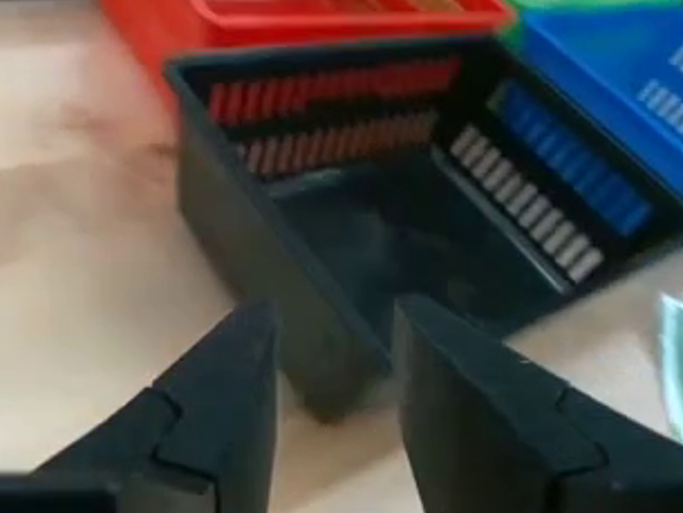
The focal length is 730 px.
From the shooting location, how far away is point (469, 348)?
0.289 feet

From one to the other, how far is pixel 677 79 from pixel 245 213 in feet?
1.04

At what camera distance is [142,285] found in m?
0.21

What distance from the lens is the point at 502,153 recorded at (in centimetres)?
29.2

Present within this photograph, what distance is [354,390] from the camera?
0.18 metres

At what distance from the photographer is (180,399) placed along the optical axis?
7.1cm

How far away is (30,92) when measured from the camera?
0.801ft

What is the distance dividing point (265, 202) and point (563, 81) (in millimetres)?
177

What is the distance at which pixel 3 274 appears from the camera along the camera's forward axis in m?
0.19

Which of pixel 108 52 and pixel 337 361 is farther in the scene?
pixel 108 52

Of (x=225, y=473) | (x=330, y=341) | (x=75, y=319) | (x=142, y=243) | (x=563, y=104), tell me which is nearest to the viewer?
(x=225, y=473)

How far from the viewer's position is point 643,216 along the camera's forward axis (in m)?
0.26

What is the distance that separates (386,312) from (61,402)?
0.349ft

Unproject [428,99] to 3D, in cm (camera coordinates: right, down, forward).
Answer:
(3.4, -6.2, 28.6)

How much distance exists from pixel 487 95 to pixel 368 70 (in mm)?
63

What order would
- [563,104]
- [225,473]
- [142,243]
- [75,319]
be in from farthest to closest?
[563,104] > [142,243] > [75,319] > [225,473]

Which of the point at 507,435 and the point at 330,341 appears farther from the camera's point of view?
the point at 330,341

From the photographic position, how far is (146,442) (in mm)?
63

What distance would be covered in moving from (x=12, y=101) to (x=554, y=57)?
21.1 centimetres

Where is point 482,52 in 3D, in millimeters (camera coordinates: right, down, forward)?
(55, -81, 287)

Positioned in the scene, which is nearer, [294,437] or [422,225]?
[294,437]

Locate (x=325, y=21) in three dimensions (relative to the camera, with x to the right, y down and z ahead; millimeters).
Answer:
(-6, -79, 238)

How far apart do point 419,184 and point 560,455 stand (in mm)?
235
